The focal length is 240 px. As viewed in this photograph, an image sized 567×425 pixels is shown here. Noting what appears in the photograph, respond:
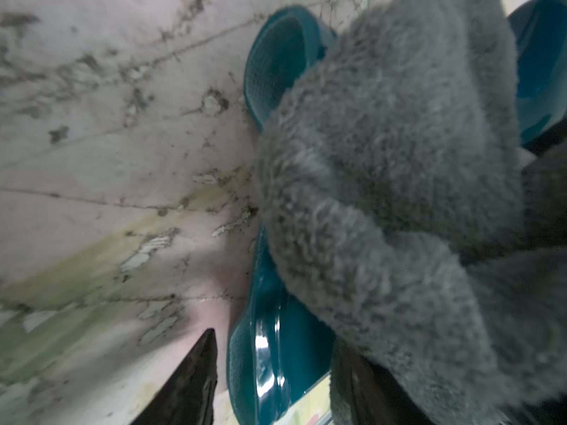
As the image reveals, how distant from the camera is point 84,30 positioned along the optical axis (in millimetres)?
61

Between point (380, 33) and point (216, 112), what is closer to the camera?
point (380, 33)

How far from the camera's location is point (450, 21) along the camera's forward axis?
0.056m

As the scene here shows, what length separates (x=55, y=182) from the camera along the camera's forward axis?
65 millimetres

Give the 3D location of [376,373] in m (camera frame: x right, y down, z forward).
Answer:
(0.027, 0.044, 0.072)

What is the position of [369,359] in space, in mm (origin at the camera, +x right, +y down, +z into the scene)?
(25, 41, 72)

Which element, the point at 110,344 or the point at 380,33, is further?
the point at 110,344

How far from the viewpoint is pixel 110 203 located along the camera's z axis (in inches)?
2.92

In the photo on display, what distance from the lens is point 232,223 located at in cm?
10.5

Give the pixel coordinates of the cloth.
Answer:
(387,184)

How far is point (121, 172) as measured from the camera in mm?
74

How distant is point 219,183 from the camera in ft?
0.318

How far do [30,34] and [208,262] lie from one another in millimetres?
81

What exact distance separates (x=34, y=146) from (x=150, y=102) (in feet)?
0.102

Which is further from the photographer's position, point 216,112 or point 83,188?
point 216,112

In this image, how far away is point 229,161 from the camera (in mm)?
98

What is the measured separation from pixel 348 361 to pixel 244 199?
0.233 ft
